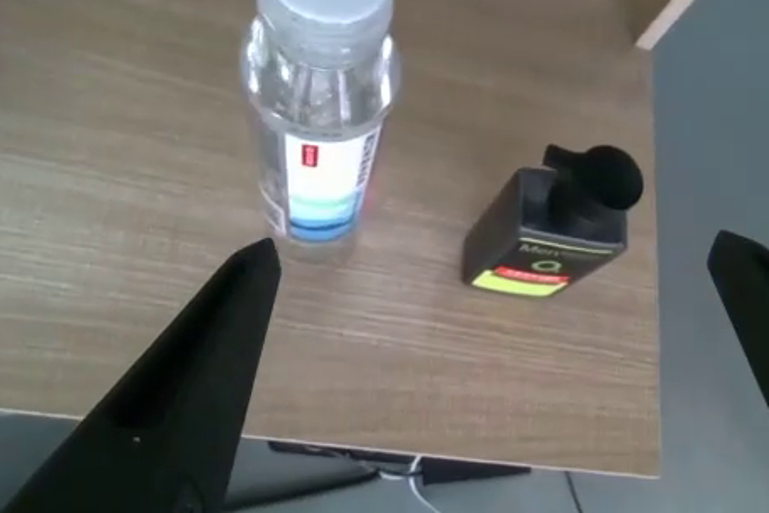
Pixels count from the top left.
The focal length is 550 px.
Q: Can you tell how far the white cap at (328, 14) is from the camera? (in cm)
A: 16.0 cm.
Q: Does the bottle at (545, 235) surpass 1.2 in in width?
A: Yes.
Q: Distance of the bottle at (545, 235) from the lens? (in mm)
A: 279 mm.
